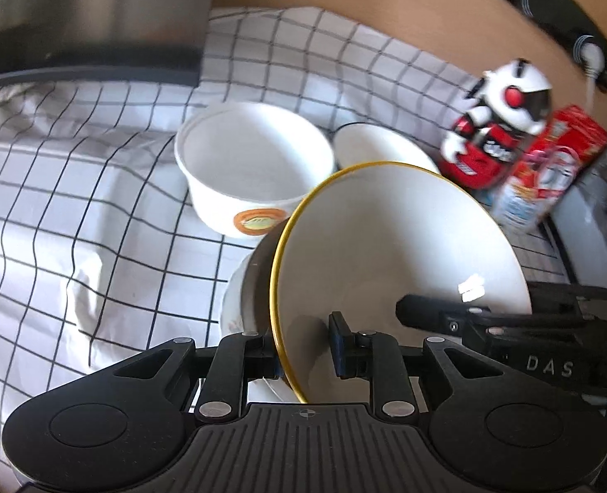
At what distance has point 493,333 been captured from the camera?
0.114m

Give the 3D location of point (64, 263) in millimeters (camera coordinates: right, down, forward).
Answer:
(-214, 15, 217)

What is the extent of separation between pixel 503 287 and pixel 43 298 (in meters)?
0.365

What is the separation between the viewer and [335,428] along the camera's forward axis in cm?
5.5

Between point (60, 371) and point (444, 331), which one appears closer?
point (444, 331)

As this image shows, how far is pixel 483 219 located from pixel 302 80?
29.6 cm

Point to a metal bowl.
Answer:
(256,289)

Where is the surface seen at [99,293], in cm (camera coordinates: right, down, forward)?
(-17.2, 4.0, 22.0)

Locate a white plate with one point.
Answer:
[232,302]

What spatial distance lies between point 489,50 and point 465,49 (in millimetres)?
41

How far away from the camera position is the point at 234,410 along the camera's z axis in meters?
0.061

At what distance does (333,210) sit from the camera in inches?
5.92

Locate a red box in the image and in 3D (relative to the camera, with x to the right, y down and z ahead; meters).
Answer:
(563, 156), at (0.408, -0.140, 0.343)

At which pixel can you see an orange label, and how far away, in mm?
[258,221], 267 mm

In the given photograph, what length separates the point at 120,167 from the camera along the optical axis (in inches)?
10.02

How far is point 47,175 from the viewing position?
0.746ft

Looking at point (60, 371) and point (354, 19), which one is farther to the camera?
point (354, 19)

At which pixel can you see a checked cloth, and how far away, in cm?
(77, 202), 22.9 cm

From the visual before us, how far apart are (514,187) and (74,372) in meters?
0.578

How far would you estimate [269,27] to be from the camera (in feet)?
1.084

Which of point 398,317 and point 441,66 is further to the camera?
point 441,66

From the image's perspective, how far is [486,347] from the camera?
112 millimetres
